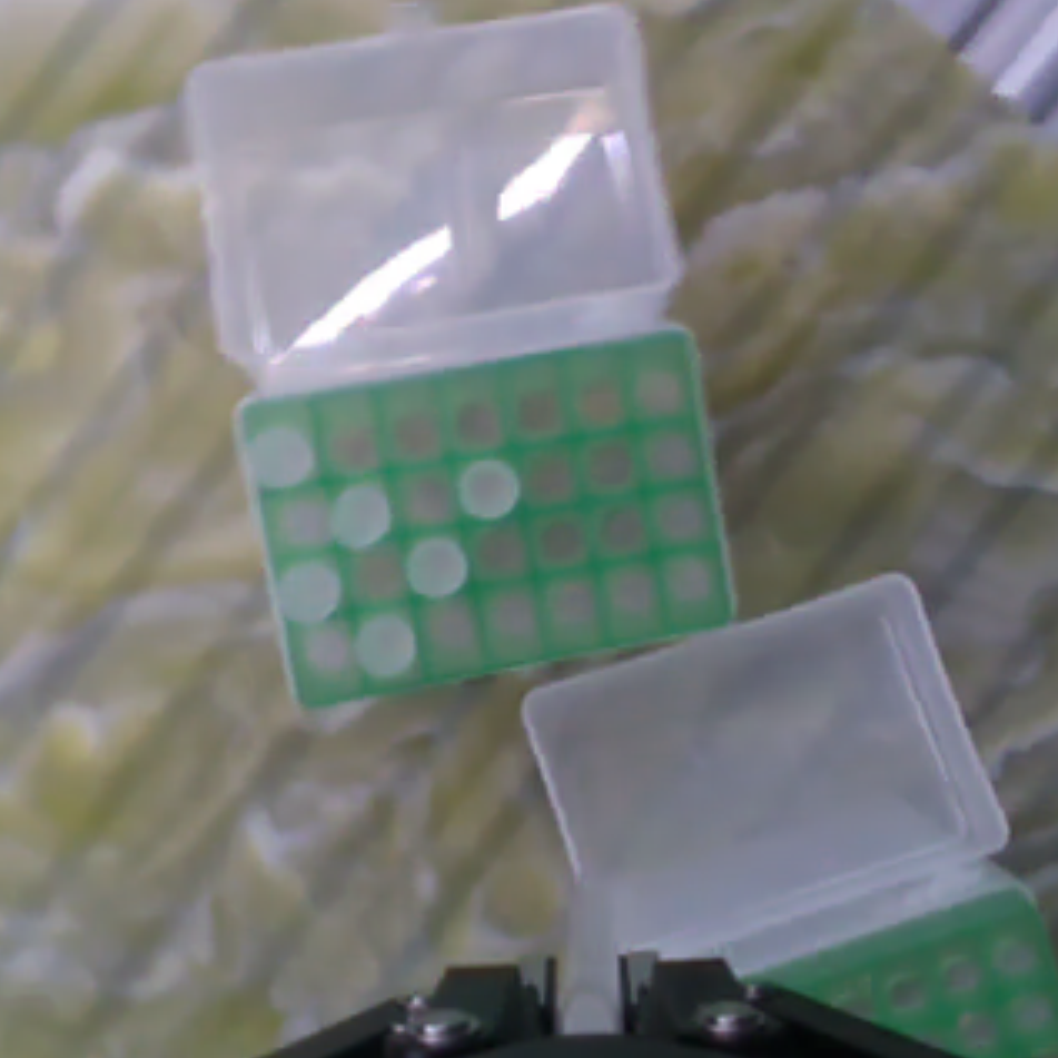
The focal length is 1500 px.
The true length of the grid at pixel (488, 512), not its pixel size, is 4.8 inches.
A gripper closing on the grid at pixel (488, 512) needs an opening of about 3.2 inches.
The camera depth at the grid at pixel (488, 512) is 15.6 inches.
